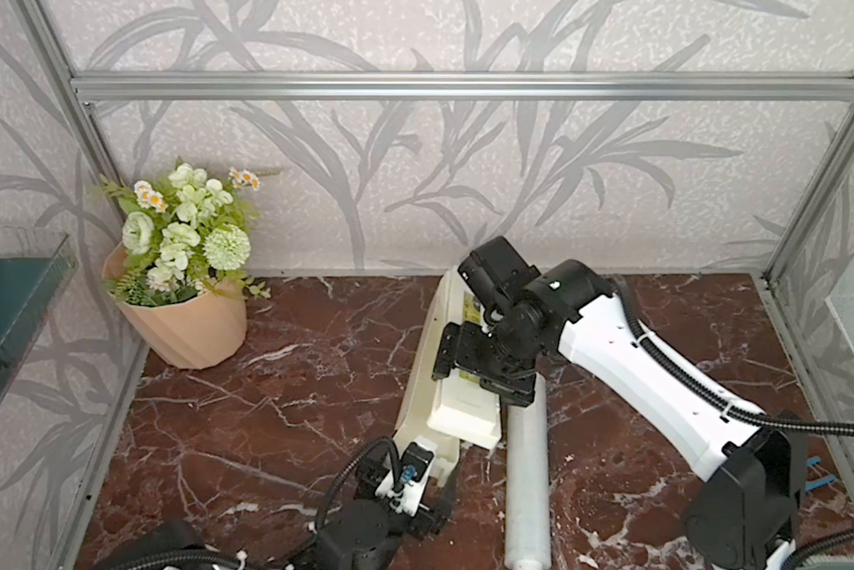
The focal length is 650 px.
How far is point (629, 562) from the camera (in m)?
0.886
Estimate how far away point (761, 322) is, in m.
1.163
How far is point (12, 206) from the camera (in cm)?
86.8
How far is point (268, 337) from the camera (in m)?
1.140
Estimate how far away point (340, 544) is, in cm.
64.4
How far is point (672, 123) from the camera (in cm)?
104.5
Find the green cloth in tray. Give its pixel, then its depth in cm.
(5, 294), 77.1 cm
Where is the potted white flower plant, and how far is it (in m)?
(176, 264), 0.881 m
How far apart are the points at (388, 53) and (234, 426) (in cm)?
61.5
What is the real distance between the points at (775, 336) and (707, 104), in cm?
42.5
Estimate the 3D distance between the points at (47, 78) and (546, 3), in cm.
71.3
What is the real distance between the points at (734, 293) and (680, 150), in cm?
30.7
